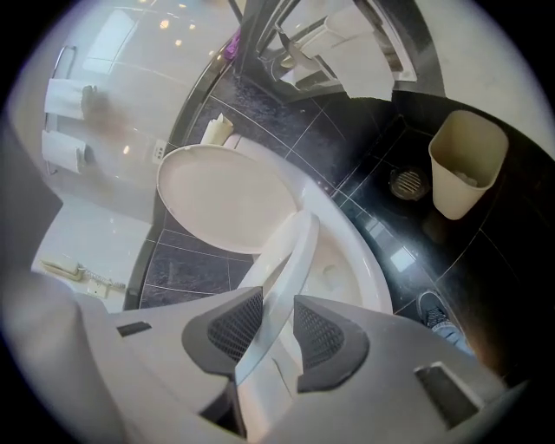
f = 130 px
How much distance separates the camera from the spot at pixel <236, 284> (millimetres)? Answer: 681 millimetres
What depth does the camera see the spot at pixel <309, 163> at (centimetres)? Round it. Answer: 63 centimetres
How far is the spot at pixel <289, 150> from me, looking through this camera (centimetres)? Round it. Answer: 55 centimetres
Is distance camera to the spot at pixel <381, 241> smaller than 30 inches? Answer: yes
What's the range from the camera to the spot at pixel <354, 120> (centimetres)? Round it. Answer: 51 centimetres
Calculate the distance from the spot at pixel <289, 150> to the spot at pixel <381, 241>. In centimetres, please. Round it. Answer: 61 centimetres
